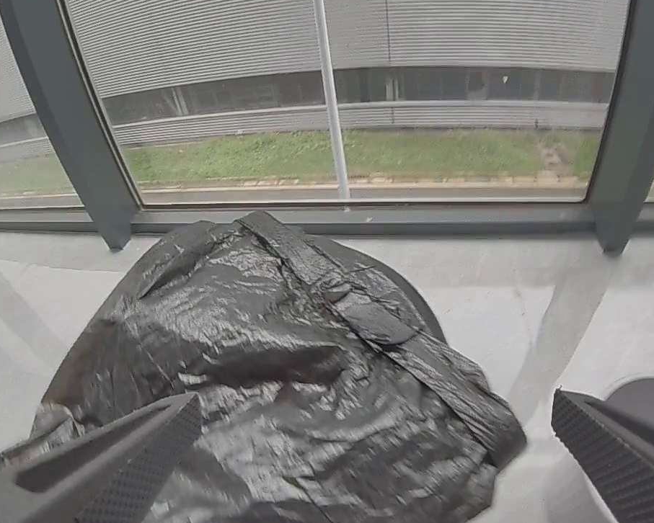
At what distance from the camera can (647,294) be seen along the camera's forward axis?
0.701 m

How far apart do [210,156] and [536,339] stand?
91.1 cm

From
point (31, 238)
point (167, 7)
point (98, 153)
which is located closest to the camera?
point (167, 7)

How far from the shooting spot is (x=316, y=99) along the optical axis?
2.614ft

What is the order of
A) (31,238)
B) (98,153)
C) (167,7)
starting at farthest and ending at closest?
(31,238)
(98,153)
(167,7)

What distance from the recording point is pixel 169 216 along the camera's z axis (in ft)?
3.600

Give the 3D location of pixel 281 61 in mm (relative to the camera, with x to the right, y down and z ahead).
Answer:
(-107, -428, 736)

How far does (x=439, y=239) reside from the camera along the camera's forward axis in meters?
0.973

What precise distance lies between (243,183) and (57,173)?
1.982 feet

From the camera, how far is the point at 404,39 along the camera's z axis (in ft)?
2.213

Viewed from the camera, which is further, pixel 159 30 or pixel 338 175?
pixel 338 175

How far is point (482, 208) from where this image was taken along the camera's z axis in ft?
3.180

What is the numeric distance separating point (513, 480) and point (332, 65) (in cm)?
87.1

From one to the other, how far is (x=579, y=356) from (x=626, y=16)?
2.362 feet

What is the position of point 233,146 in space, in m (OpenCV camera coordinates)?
(-0.245, -0.292, 0.931)

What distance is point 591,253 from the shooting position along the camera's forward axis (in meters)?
0.830

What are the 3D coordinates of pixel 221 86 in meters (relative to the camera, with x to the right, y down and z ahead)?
(-0.255, -0.399, 0.800)

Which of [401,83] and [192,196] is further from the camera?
[192,196]

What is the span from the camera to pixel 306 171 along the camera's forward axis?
3.170 feet

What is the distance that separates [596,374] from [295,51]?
909mm

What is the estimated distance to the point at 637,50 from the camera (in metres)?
0.501

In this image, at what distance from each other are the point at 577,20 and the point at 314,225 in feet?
2.666
